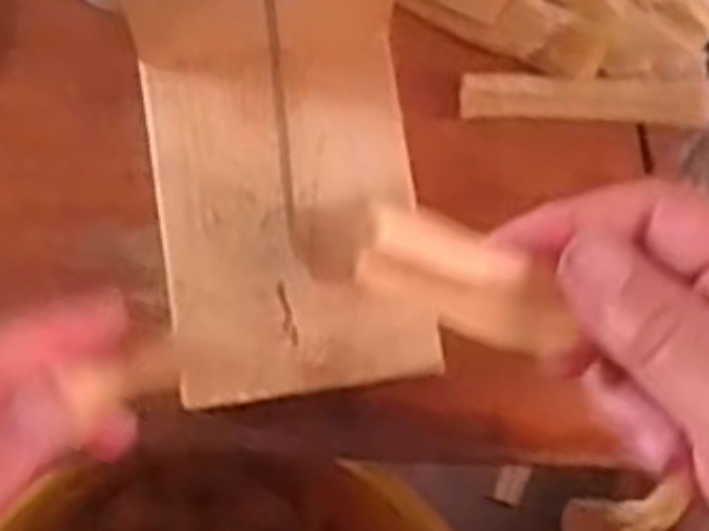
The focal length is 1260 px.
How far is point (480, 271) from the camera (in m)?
0.28
